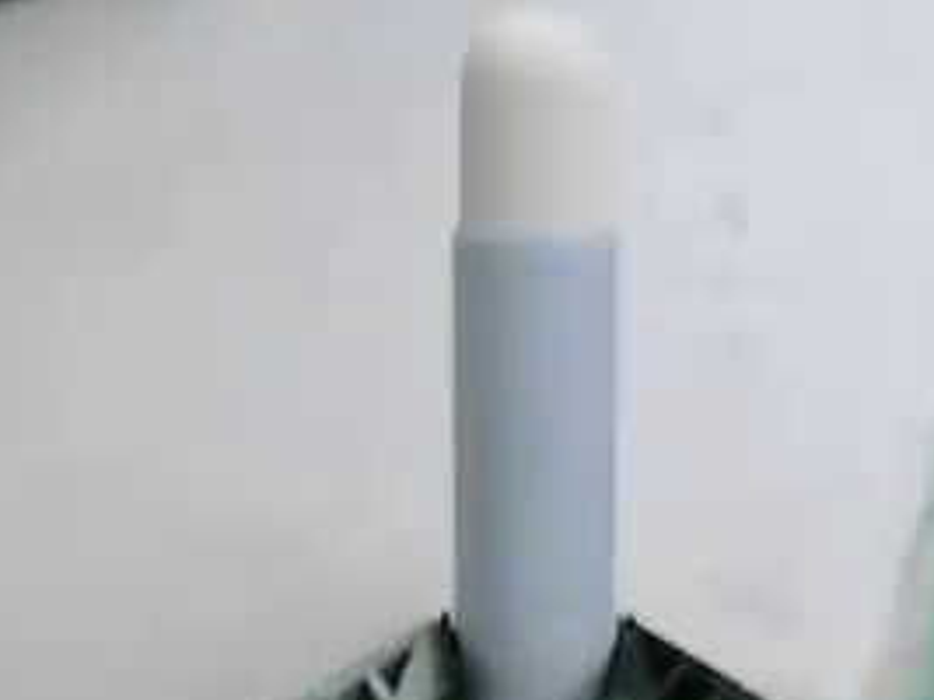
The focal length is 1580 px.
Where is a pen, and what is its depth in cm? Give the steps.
Pixel: (529, 393)
Edge pixels: (453, 619), (617, 619)
Apparent size = 617 − 453 = 164 px
Physical size ≈ 1.4 cm
Depth = focal length × physical size / apparent size = 1580 × 1.4 / 164 = 13.5 cm
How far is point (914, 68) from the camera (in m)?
0.50
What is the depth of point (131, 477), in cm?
41.7
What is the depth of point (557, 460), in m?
0.13
